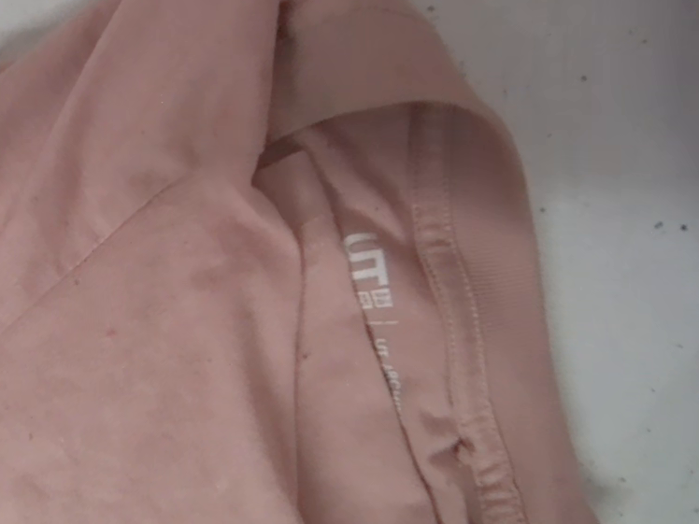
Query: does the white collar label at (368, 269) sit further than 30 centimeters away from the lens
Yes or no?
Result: No.
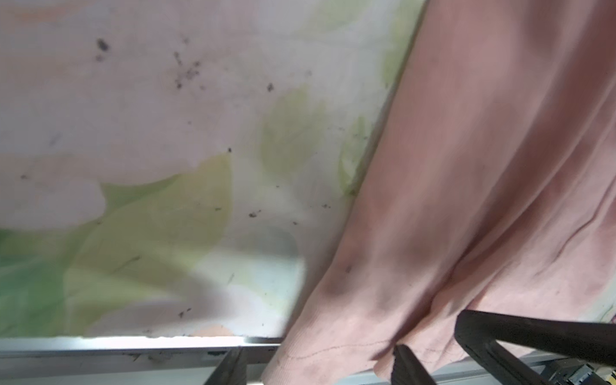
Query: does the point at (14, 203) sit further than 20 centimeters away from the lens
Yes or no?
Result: No.
